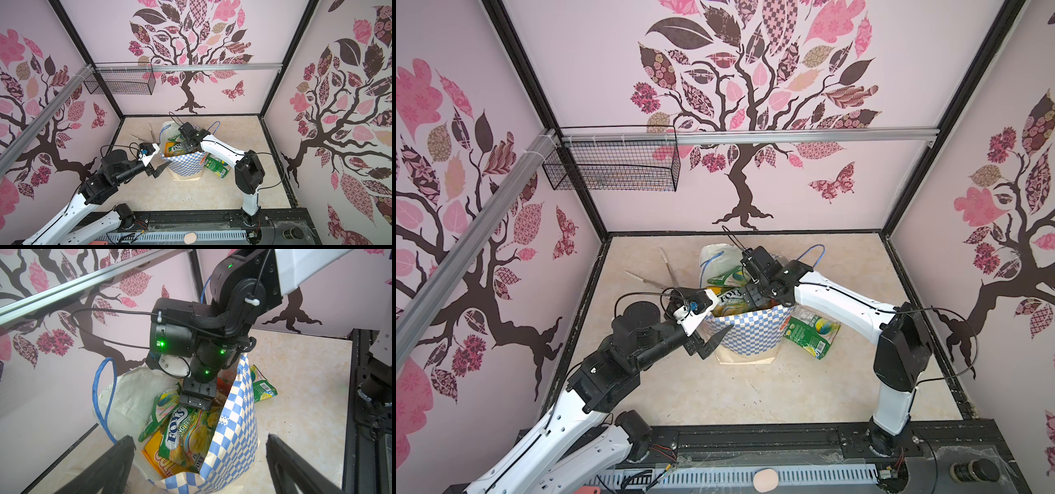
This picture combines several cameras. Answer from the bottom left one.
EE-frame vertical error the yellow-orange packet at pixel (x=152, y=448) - Down by 20.7 centimetres
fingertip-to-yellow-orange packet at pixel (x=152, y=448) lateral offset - Left by 10.2 centimetres
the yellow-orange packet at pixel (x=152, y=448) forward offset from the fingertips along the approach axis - 13.5 centimetres
